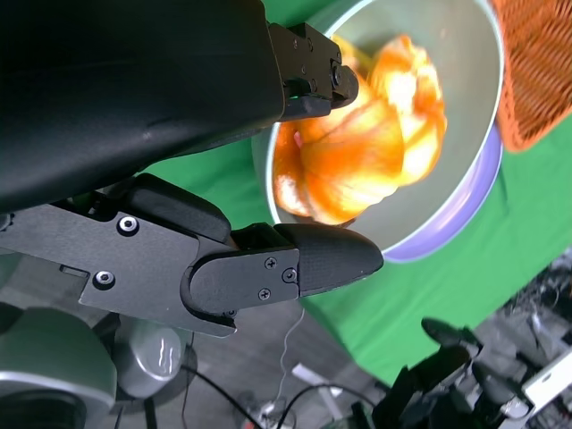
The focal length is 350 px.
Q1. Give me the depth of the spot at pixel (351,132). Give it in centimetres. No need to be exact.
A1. 22 cm

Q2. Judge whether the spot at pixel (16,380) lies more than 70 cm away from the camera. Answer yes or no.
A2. no

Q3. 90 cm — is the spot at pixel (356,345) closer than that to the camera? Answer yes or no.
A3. yes

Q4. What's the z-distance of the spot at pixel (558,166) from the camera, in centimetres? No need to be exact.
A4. 53 cm

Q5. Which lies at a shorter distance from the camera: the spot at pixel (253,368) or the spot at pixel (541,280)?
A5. the spot at pixel (253,368)

